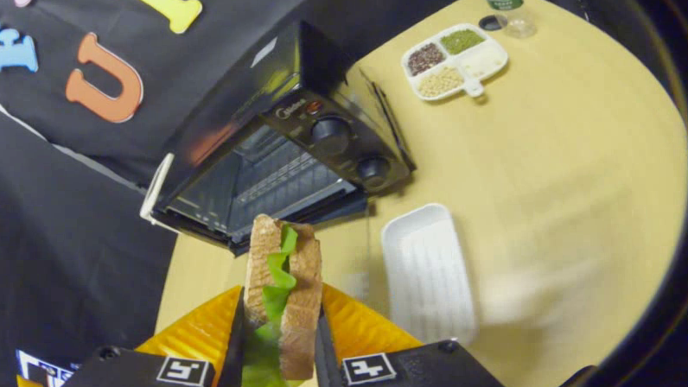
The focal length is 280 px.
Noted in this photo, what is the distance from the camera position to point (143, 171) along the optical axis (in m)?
0.92

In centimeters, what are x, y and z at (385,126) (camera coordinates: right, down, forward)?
(5.1, -8.7, 31.5)

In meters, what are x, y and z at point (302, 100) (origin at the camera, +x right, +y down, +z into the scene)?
(-0.032, -0.089, 0.222)

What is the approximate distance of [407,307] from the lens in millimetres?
258

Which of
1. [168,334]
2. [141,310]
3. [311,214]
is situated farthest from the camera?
[141,310]

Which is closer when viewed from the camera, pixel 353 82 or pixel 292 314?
pixel 292 314

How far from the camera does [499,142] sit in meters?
0.29

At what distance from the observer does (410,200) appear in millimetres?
335

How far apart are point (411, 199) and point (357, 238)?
8.9cm

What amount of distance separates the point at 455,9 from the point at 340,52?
34.2 centimetres

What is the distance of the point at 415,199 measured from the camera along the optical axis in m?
0.33

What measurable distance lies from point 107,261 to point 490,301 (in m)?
1.29

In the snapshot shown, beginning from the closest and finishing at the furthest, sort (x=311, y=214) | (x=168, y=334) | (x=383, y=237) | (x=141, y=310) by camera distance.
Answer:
(x=168, y=334) < (x=383, y=237) < (x=311, y=214) < (x=141, y=310)

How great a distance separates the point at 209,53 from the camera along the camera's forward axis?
562 millimetres

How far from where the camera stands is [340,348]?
0.291ft

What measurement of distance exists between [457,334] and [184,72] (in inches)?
32.89

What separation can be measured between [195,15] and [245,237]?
59.9 centimetres

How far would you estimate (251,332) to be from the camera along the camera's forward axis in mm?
105

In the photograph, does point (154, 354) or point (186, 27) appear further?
point (186, 27)

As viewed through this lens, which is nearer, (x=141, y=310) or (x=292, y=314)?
(x=292, y=314)

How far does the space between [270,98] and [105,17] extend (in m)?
0.70

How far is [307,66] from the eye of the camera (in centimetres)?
23.2

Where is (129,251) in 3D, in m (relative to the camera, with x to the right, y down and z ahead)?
(-0.885, 0.308, 0.897)
